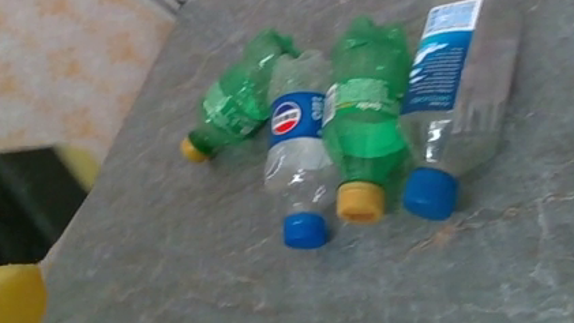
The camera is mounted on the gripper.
With respect to the picture, does the blue label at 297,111 head down or up to reach the blue cap at 431,188?
[1] up
[2] down
[2] down
If a person nudged the blue cap at 431,188 into line with the gripper, toward which side of the image would they nudge it?
[1] right
[2] left
[2] left
In relation to the blue cap at 431,188, is the blue label right or left in the image?
[1] left
[2] right
[1] left
